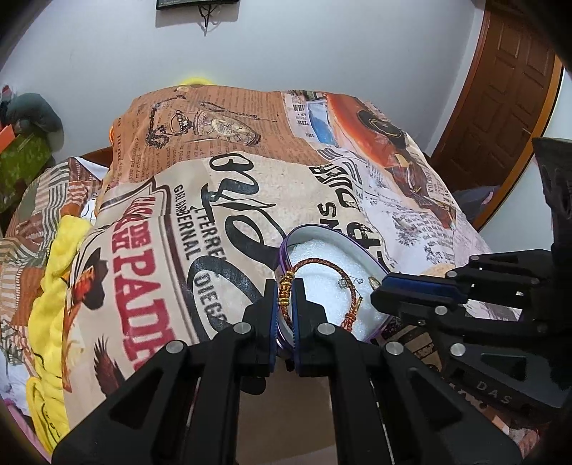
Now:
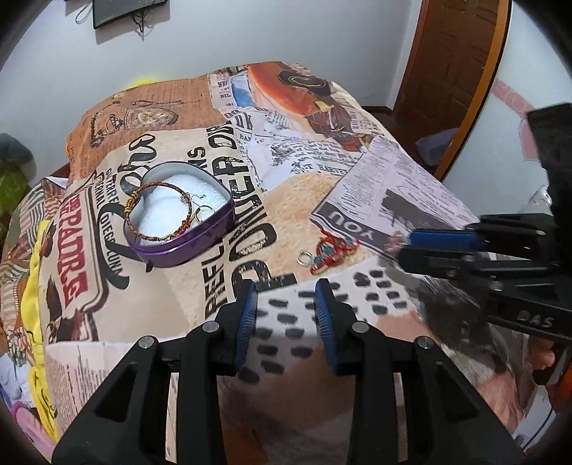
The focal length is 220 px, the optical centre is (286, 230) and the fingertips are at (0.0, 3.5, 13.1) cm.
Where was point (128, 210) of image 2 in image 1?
[285, 297]
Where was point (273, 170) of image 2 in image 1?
[405, 251]
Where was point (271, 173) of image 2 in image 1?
[405, 254]
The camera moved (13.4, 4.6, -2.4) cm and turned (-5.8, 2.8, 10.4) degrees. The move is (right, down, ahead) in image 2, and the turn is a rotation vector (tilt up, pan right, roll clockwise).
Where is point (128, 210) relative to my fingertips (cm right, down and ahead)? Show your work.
Same point in image 1: (285, 297)
Lens distortion: too large to triangulate
Depth by eye ~ 15.1 cm
Right of the camera ~ -13.4 cm
Down from the camera ~ -1.7 cm
Offset = (right, down, depth) - fingertips = (-13.4, -1.7, 15.1) - (0.0, 3.5, 13.1) = (-13.4, -5.2, 2.0) cm
Would closing now pinch that exact spot? no
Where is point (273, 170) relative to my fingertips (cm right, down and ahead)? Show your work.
Same point in image 1: (405, 251)
Lens distortion: too large to triangulate
Depth by eye ~ 24.5 cm
Right of the camera = (x - centre x) * depth / focal length = (273 - 286) * 24.5 / 220 = -1.4 cm
Down from the camera = (y - centre y) * depth / focal length = (170 - 230) * 24.5 / 220 = -6.7 cm
Offset = (right, down, depth) - fingertips = (-1.4, -6.7, 24.5) - (0.0, 3.5, 13.1) = (-1.4, -10.2, 11.4) cm
Would closing now pinch that exact spot? no
